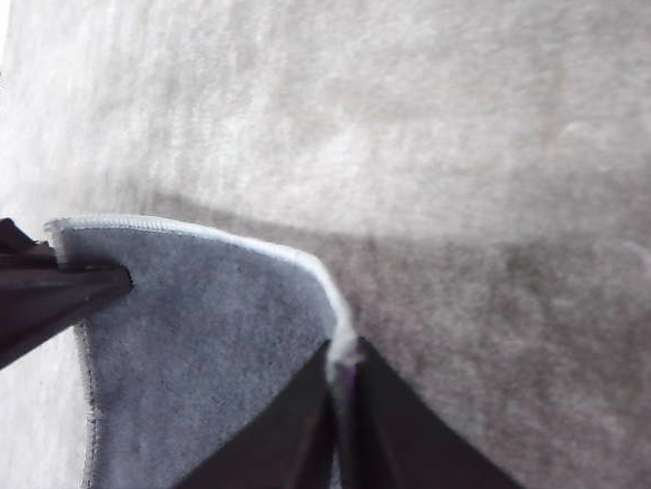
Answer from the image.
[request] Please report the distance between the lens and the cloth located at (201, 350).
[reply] 210 millimeters
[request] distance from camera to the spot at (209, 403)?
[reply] 205 millimeters
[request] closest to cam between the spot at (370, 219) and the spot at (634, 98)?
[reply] the spot at (634, 98)
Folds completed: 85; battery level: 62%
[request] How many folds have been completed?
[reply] 85 folds have been completed.
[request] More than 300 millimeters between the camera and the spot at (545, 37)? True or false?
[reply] false
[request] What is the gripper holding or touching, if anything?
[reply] A grey-blue cloth with a white edge
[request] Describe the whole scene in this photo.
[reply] A dark gripper is pinching a grey-blue cloth with a pale stitched border, with one jaw at the left and another at the bottom. Behind it is a blurry, mottled pale grey surface that gets darker toward the lower right.
